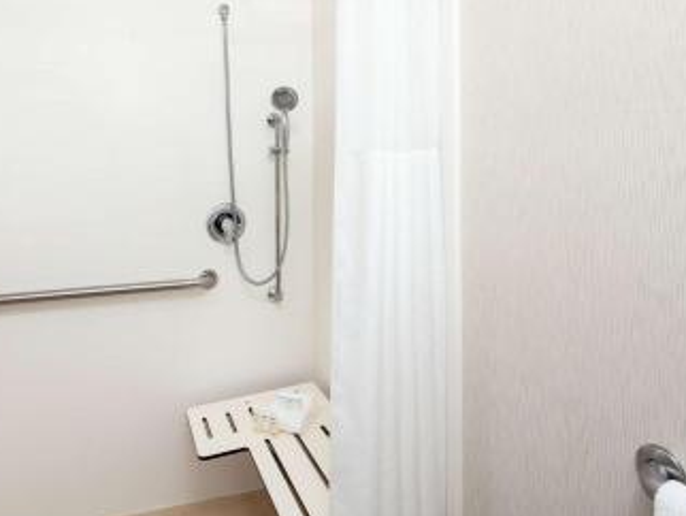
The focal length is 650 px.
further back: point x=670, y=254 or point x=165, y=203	point x=165, y=203
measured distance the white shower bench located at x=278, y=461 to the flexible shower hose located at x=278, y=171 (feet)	3
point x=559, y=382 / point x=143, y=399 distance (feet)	5
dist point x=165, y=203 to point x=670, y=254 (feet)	5
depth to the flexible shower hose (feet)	8
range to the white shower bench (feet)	7
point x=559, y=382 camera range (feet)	4
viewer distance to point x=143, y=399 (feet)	8
